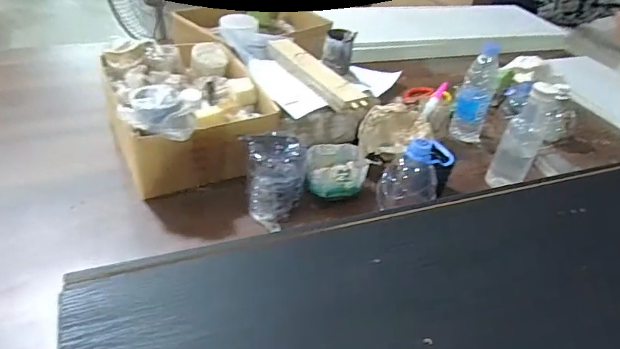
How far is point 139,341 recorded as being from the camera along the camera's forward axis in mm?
367

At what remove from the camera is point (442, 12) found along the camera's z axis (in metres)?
1.53

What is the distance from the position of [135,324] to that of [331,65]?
0.64m

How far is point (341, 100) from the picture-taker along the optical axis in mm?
770

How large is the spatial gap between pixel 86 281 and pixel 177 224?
15.19 inches

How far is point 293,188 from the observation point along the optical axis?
722mm

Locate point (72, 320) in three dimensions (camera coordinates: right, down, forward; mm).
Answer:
(-194, 119, 373)

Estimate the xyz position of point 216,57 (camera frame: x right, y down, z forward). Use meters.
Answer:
(-0.178, -0.223, 0.866)

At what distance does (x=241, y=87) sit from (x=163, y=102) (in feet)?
0.60

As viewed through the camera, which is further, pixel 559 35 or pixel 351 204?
pixel 559 35

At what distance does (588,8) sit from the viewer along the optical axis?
188.5 cm

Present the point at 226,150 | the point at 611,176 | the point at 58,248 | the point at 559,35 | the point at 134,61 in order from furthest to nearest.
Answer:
the point at 559,35 → the point at 611,176 → the point at 134,61 → the point at 226,150 → the point at 58,248

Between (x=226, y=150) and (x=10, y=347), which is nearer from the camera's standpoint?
(x=10, y=347)

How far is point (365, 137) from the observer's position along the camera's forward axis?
0.83 metres

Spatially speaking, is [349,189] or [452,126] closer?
[349,189]

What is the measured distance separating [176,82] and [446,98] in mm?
597

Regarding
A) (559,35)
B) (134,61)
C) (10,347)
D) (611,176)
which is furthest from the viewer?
(559,35)

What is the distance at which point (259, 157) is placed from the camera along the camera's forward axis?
68.9cm

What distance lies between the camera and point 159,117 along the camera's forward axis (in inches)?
25.21

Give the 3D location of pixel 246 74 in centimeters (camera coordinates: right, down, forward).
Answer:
(-12.1, -19.0, 86.3)

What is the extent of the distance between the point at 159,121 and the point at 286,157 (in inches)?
7.52

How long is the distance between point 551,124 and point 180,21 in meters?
0.80

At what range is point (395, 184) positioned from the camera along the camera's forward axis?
71.7 cm
